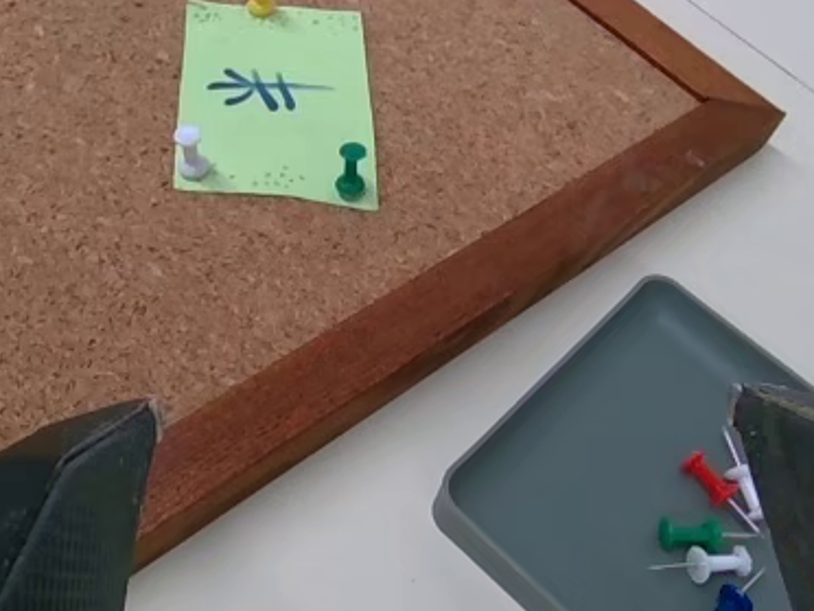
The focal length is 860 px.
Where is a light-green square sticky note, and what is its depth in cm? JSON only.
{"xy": [276, 95], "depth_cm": 23.8}
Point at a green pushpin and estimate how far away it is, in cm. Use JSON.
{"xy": [349, 187], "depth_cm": 21.9}
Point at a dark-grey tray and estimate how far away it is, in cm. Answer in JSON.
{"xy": [559, 500], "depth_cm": 19.3}
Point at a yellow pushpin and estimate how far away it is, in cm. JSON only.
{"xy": [261, 3], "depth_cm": 25.4}
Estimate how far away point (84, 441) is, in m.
0.08
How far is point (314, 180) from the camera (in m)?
0.22
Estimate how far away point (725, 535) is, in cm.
19.2
